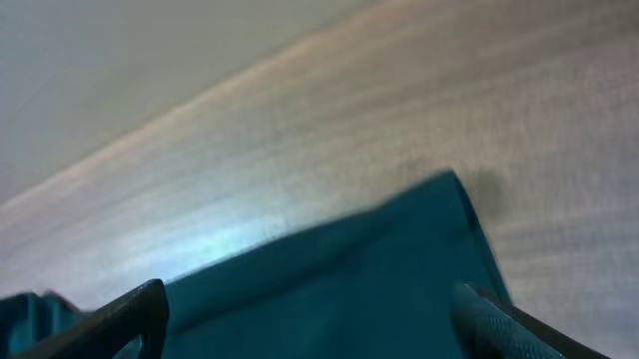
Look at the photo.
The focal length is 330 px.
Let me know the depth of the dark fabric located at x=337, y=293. Depth: 9.0 inches.
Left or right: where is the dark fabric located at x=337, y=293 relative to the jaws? Right, I think.
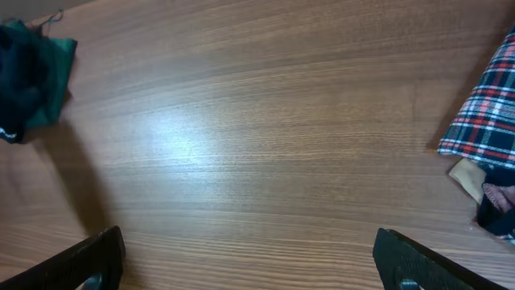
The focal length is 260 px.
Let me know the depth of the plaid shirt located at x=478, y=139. Depth: 11.9 inches.
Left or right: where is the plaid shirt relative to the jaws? Right, I think.
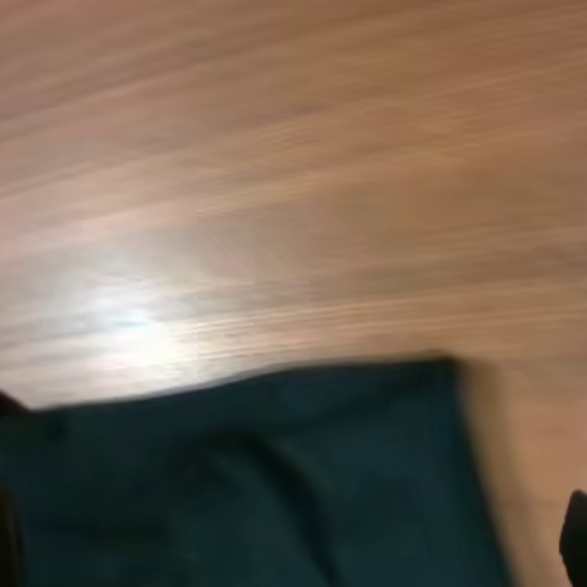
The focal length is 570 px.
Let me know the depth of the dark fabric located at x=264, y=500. Depth: 10.6 inches.
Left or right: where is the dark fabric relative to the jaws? Left, I think.
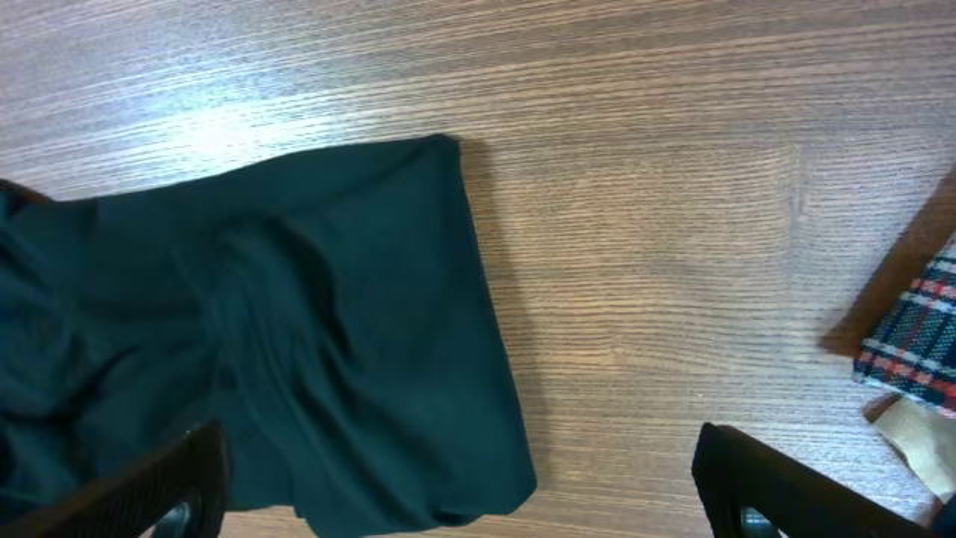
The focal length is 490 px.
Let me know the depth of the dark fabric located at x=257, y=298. Depth: 10.2 inches.
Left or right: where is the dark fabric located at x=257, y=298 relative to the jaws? Left, I think.
